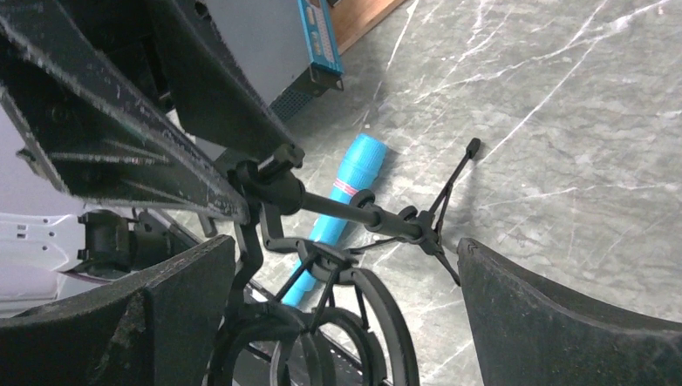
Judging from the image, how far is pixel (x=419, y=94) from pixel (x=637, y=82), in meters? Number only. 0.217
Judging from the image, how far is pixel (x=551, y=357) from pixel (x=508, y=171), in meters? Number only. 0.342
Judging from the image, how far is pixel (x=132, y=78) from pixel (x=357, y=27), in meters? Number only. 0.388
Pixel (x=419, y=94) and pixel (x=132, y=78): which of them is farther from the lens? pixel (x=419, y=94)
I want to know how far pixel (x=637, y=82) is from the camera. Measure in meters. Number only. 0.337
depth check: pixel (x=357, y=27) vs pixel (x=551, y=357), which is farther pixel (x=357, y=27)
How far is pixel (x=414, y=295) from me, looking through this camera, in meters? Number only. 0.411
